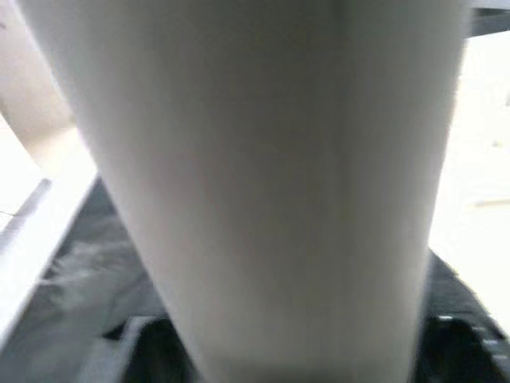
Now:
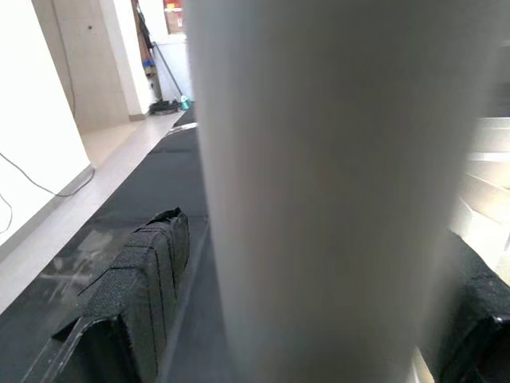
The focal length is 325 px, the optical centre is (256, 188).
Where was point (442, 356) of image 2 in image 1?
on the gripper
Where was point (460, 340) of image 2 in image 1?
on the gripper
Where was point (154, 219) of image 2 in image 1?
on the gripper
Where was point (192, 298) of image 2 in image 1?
hidden
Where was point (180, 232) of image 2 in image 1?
on the gripper
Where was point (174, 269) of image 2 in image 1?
on the gripper
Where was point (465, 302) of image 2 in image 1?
on the gripper
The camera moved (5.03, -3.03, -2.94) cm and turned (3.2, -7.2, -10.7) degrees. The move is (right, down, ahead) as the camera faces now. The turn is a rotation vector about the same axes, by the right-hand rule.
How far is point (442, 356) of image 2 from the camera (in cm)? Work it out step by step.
Same point in image 1: it moves with the camera, so can't triangulate
Estimated depth ~ 7.1 cm
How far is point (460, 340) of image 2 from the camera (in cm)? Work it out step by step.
Same point in image 1: it moves with the camera, so can't triangulate
Estimated depth ~ 6.7 cm
